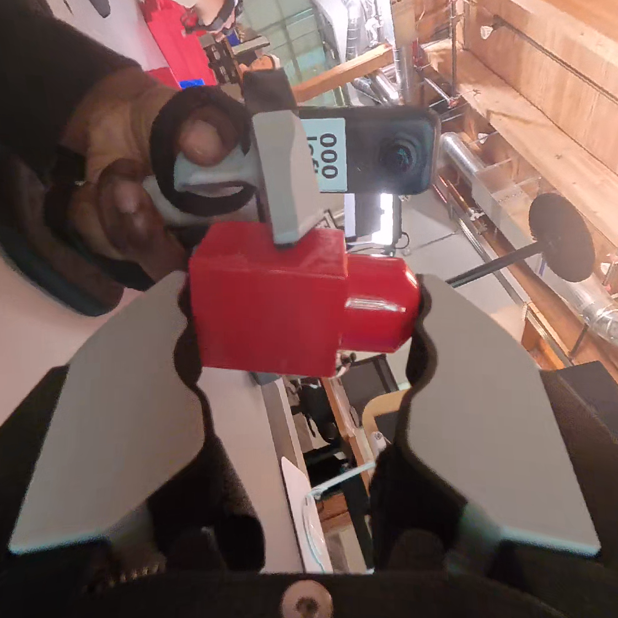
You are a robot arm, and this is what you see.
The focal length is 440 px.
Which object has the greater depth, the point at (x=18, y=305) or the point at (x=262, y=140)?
The point at (x=18, y=305) is the farther one.
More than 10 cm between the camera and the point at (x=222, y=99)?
Yes.
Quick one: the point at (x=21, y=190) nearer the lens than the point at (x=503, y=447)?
No.
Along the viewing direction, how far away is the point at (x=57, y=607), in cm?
Estimated at 5.3 cm.
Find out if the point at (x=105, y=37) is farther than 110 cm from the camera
No.
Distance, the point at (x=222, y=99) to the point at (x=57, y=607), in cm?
roughly 14.7 cm
